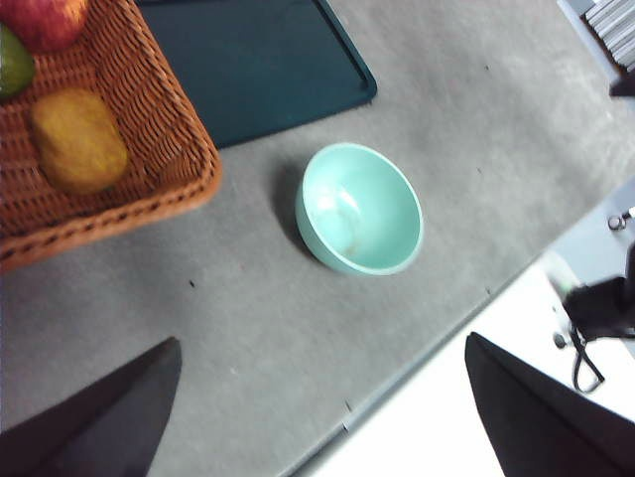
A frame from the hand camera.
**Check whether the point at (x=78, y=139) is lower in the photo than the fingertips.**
no

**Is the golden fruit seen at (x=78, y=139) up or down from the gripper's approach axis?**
up

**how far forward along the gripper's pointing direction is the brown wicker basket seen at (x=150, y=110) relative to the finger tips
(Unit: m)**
about 0.243 metres

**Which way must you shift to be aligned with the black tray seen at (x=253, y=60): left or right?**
left

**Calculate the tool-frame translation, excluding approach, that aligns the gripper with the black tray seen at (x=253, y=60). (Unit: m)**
0.073 metres to the left, 0.080 metres up

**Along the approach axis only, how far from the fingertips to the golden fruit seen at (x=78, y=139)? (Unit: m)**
about 0.194 metres

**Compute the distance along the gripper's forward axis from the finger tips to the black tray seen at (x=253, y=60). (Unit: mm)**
about 383 millimetres

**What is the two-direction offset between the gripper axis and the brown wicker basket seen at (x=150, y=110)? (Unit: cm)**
13.1 centimetres to the left, 4.2 centimetres up

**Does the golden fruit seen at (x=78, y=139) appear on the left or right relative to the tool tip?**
left

